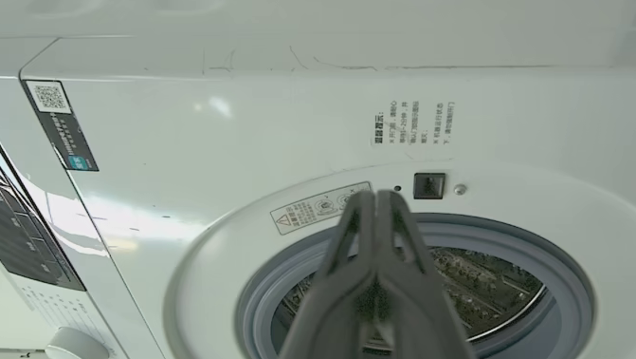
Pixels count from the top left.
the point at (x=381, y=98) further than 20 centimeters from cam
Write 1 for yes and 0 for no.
1
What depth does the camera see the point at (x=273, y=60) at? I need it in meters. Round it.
0.27 meters
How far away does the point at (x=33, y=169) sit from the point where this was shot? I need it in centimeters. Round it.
33 centimeters
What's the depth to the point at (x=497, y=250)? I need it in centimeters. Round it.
35 centimeters
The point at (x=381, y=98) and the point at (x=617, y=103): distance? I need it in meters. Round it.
0.14 meters
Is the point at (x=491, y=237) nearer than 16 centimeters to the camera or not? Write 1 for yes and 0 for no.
0
